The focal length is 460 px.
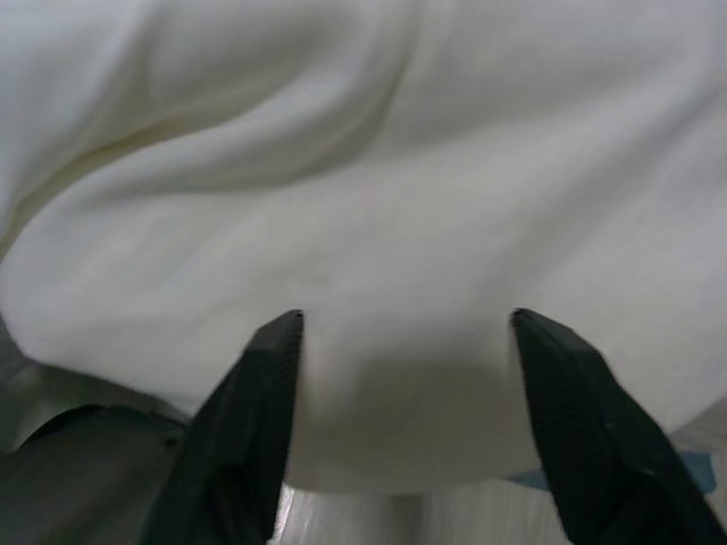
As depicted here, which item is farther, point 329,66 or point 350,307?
point 350,307

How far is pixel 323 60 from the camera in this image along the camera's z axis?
8.6 cm

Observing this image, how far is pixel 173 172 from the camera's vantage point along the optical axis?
10.1 centimetres

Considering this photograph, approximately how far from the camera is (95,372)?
122 millimetres

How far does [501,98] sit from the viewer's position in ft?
0.328

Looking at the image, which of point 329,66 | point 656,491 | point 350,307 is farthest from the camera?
point 350,307

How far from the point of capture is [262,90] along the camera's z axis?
0.302 ft

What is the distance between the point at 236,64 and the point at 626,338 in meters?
0.109

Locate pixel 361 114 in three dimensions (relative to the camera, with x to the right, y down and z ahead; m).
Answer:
(0.000, -0.032, 0.095)

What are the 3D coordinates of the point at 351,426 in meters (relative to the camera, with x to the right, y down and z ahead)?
(-0.002, 0.041, 0.117)

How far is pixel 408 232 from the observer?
0.106m

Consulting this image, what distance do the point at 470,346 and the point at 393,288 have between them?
2.4 centimetres

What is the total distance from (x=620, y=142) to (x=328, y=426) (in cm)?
9.8

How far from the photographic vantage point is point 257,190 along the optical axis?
0.107 metres

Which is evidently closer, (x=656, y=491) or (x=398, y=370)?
(x=656, y=491)

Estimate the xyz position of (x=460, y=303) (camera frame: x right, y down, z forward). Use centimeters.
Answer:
(2.4, 0.9, 10.9)

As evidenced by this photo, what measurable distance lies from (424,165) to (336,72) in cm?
2.9

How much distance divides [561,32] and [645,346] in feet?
0.254

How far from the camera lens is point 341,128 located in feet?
0.314

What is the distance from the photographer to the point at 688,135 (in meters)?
0.108

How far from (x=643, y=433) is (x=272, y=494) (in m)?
0.060

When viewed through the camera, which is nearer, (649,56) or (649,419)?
(649,419)

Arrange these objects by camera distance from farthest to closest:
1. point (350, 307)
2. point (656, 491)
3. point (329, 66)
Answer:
point (350, 307) → point (329, 66) → point (656, 491)
